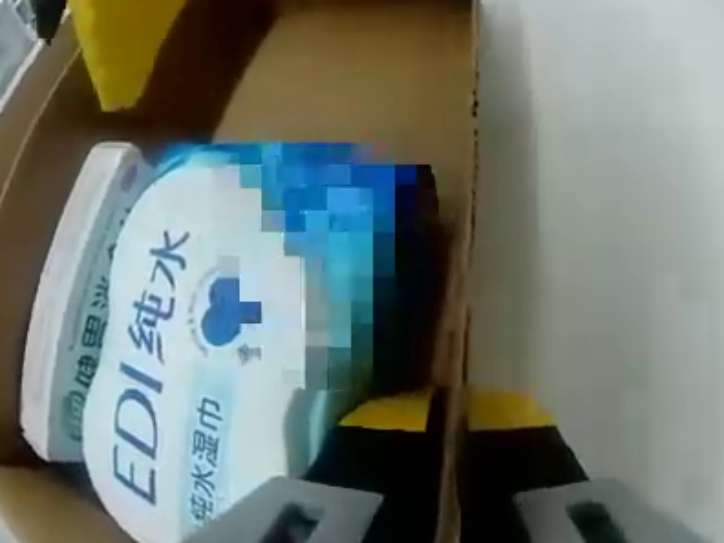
The open cardboard shoe box at pixel x=326, y=88 — depth?
6.9 in

distance camera the white table at pixel x=673, y=196
4.8 in

Is the surface at x=551, y=432 located more distant from the camera compared to the surface at x=580, y=370? Return a boolean.
false

